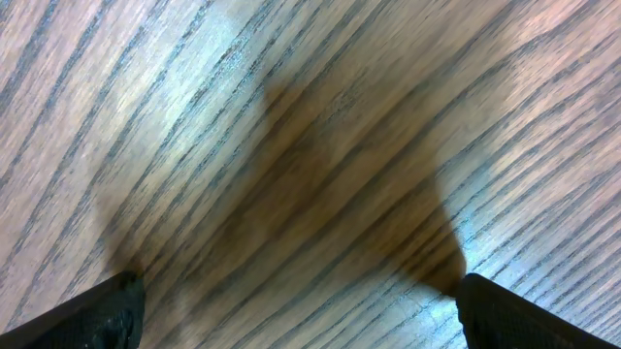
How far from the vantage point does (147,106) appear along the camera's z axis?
3.23 inches

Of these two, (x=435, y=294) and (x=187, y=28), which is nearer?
(x=187, y=28)

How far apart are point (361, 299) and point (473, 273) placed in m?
0.03

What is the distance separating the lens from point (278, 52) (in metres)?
0.08

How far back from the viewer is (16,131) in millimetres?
84

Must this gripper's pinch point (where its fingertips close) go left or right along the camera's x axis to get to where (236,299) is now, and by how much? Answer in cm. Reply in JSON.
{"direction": "left", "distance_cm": 2.2}

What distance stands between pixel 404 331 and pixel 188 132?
90 mm

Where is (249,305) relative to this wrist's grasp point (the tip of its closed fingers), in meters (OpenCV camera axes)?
(-0.018, 0.007, 0.003)

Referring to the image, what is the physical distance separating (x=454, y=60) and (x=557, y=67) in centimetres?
2.7

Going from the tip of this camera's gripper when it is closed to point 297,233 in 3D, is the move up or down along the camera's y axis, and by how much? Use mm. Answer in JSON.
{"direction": "up", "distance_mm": 17}

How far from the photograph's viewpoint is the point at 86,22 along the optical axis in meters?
0.08

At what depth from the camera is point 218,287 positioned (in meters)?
0.10

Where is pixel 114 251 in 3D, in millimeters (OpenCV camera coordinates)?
(-57, 23, 93)

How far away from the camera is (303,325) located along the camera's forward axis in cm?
10.0

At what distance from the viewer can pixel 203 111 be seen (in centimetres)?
8.2

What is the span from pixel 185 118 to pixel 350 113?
0.04 metres

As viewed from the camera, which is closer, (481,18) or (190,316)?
(481,18)

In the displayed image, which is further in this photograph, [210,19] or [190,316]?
[190,316]

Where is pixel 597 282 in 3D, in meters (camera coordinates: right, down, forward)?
(0.090, 0.034, 0.098)

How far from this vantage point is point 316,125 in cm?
8.3

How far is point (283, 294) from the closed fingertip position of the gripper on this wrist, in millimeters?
8

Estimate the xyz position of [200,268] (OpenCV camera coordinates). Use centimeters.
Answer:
(-3.2, 2.9, 9.4)

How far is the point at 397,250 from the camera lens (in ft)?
0.31

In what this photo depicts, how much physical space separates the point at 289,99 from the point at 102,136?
5.1 centimetres

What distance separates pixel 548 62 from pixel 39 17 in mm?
128
